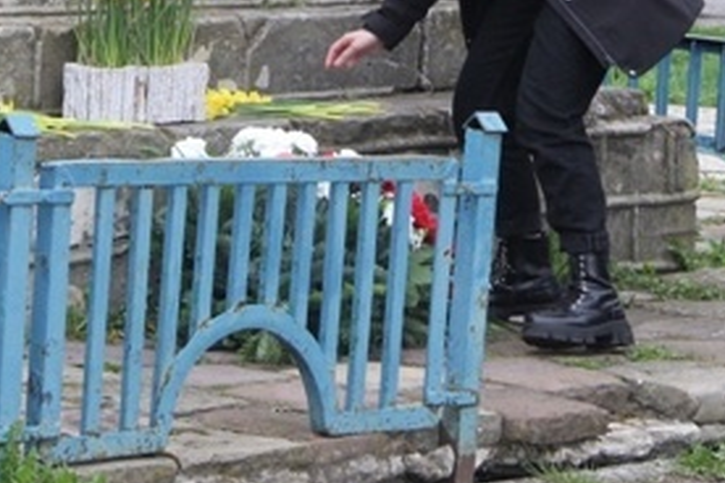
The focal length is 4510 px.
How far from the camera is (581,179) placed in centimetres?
1026

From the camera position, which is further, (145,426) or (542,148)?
(542,148)

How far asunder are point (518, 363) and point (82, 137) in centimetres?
123

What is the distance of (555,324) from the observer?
1016 cm

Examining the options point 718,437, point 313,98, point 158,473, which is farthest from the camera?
point 313,98

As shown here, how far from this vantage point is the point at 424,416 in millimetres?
8682

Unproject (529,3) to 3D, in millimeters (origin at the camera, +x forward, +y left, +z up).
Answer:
(10601, -393, 560)

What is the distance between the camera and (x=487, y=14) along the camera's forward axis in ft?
35.2

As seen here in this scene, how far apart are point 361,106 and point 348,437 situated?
128 inches

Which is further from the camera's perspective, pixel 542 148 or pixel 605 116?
pixel 605 116

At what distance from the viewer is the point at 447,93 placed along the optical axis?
12.4 m

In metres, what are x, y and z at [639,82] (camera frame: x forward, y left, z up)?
(14.70, -0.90, 0.52)

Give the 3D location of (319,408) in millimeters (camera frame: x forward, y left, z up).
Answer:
(8469, 81, -313)

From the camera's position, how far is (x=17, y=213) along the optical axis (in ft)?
25.1

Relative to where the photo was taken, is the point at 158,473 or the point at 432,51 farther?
the point at 432,51

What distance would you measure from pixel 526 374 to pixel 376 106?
210 cm

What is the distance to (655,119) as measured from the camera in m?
12.8

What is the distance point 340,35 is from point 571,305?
76.2 inches

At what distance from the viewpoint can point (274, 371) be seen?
9.59 m

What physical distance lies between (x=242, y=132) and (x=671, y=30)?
3.67ft

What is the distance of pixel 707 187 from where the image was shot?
52.0ft

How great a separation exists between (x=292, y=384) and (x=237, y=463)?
3.72 ft

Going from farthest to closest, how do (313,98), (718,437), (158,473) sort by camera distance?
1. (313,98)
2. (718,437)
3. (158,473)
